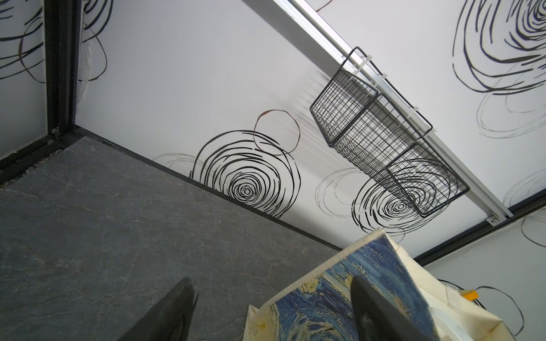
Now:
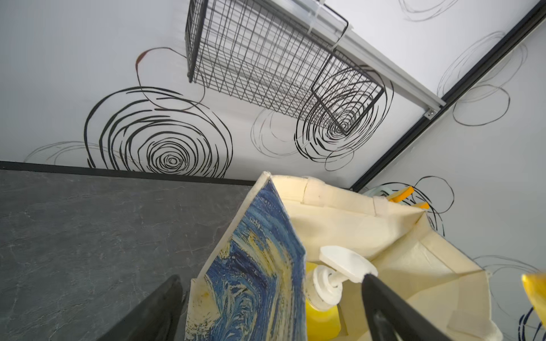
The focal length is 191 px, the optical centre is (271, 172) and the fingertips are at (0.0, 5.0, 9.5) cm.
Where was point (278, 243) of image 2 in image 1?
[387, 291]
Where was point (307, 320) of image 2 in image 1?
out of view
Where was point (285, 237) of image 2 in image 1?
[400, 288]
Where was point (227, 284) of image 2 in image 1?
[305, 319]
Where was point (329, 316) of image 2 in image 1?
out of view
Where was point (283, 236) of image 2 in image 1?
[397, 286]
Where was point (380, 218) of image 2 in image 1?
[454, 311]
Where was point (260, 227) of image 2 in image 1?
[365, 273]
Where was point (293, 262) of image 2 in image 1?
[410, 311]
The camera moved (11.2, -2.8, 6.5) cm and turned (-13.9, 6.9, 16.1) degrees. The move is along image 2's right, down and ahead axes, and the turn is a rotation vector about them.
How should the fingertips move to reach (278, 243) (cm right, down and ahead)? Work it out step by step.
Match in image 1: (387, 291)
Lens distortion: small
Corrected for the turn = (387, 291) rotated by (13.9, -6.9, -16.1) degrees = (367, 202)
Disparity in x = 367 - 278 = 89 px
Pixels from centre = 367 - 271 = 96 px
Depth = (focal length * move right - pixels from centre * move ahead) / disparity = (191 * 11.2 - 96 * 6.5) / 89 = (2139.2 - 624) / 89 = 1515.2 / 89 = 17.0 cm
Right of the camera ~ 0.6 cm
Down from the camera ~ 5.9 cm
Offset = (right, down, depth) - fingertips = (0.6, 5.9, 17.0) - (0.0, 5.0, 9.5) = (0.6, 0.9, 7.5) cm
Between the fingers? no
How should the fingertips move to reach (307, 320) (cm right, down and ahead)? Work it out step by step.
Match in image 1: out of view, so can't triangulate
Depth by eye ~ 18.6 cm
Right of the camera ~ 3.6 cm
Down from the camera ~ 13.5 cm
Offset = (right, down, depth) - fingertips = (3.6, 13.5, 18.6) - (0.0, 5.0, 9.5) = (3.6, 8.5, 9.1) cm
Between the fingers? no
